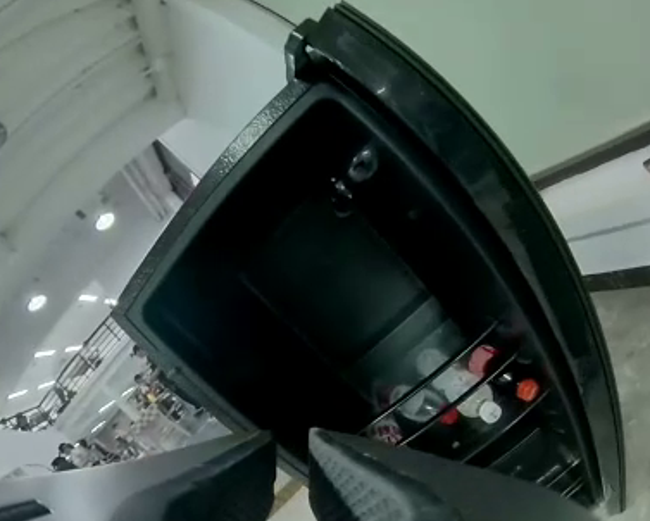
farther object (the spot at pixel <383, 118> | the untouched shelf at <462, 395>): The untouched shelf at <462, 395>.
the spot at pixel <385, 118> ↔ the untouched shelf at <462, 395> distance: 39.2 centimeters.
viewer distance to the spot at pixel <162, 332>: 27.4 centimeters.
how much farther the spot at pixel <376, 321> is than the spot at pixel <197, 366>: 30.9 centimeters.
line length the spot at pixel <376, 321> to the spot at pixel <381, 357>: 9.4 centimeters.
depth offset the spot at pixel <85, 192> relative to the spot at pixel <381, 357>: 123.2 centimeters.
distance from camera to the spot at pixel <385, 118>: 23.8 centimeters.
